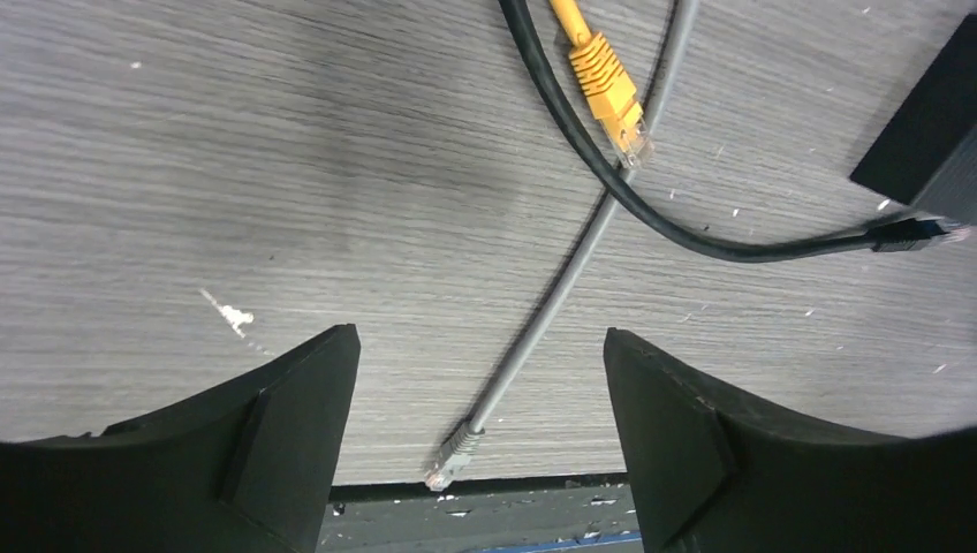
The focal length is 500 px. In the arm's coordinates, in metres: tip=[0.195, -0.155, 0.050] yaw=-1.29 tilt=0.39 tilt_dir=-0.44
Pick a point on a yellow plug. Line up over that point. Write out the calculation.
Yellow plug: pixel (608, 86)
Where the gripper would land: (448, 264)
Offset right in the image ≈ 0.047 m
Offset up in the image ≈ 0.065 m
Image right, in the arm's axes = (cos(yaw), sin(yaw)) = (cos(-1.29), sin(-1.29)) = (0.277, -0.961)
Image up, in the arm's axes = (-sin(yaw), cos(yaw)) = (0.961, 0.277)
Move = offset right * image right + offset up * image up = 0.047 * (0.277, -0.961) + 0.065 * (0.961, 0.277) = (0.075, -0.027) m
Target = tip + move = (0.195, -0.155) + (0.075, -0.027) = (0.270, -0.182) m
Distance to move = sqrt(0.075^2 + (-0.027)^2) = 0.080 m
Already lined up (within 0.02 m)? 0.080 >= 0.02, so no
